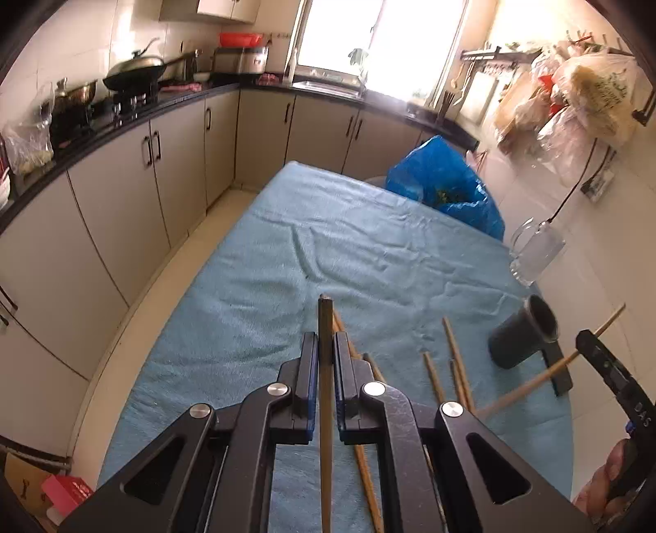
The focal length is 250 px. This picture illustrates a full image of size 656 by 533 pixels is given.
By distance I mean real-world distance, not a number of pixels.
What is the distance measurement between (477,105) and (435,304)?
151.6cm

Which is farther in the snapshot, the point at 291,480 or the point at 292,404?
the point at 291,480

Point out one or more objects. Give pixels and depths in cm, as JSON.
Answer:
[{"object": "blue plastic bag", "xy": [443, 185], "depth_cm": 77.5}, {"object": "cloth", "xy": [328, 246], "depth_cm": 38.9}, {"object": "cup", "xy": [521, 340], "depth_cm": 26.9}, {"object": "wooden chopstick", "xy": [325, 324], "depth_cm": 11.2}]

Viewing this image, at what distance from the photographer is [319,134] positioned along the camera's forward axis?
1318 millimetres

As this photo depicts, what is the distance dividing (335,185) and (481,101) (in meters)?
1.35

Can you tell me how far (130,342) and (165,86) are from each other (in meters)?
1.39

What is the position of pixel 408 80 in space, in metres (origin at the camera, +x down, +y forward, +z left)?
(-1.474, 1.428, -0.628)

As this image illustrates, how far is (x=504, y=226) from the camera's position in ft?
2.34

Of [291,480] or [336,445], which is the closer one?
[291,480]

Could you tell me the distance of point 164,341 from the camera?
0.23 meters

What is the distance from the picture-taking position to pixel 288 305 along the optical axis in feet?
0.99

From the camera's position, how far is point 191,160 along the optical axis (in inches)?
40.74

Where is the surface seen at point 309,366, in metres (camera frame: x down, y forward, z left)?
(0.034, 0.088, 0.006)

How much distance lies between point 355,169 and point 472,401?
1.43 m

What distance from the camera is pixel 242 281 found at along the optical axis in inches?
12.15

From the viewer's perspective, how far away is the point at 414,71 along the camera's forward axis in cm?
135.4

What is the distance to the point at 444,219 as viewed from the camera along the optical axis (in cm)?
55.1

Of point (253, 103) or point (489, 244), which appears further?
point (253, 103)
